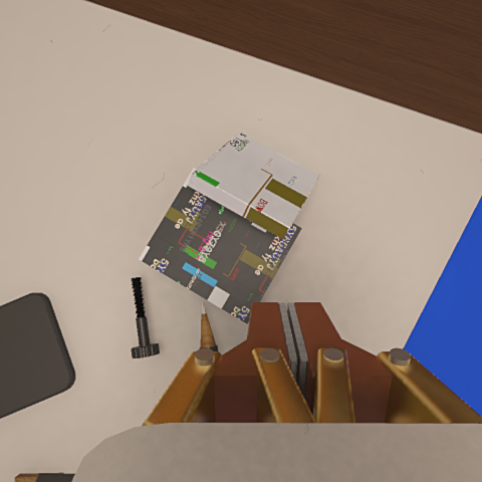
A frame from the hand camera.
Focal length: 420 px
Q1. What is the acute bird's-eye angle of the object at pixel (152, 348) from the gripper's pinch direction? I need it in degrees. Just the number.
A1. 81

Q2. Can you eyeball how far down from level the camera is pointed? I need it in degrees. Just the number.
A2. 83

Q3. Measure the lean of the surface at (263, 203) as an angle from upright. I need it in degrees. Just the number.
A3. 46

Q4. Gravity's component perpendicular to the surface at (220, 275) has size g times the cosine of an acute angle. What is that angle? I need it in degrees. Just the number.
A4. 0

